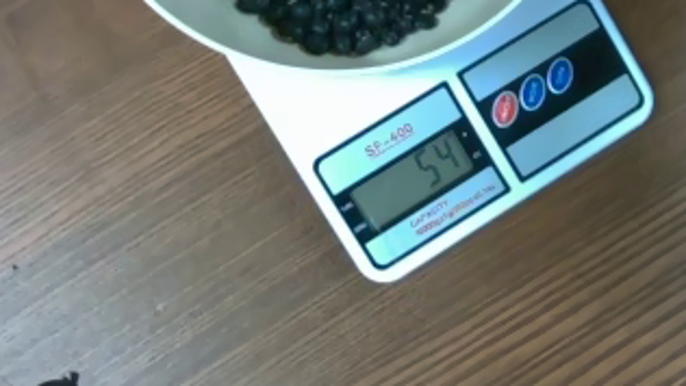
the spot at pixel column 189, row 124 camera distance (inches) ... 12.9
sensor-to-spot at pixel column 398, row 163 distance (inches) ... 11.9
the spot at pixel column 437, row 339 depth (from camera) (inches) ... 12.5
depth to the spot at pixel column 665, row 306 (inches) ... 12.3
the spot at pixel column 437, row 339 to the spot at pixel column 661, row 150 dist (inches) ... 5.4
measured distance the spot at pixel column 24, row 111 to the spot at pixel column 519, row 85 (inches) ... 8.7
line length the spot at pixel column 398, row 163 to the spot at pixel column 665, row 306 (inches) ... 5.6
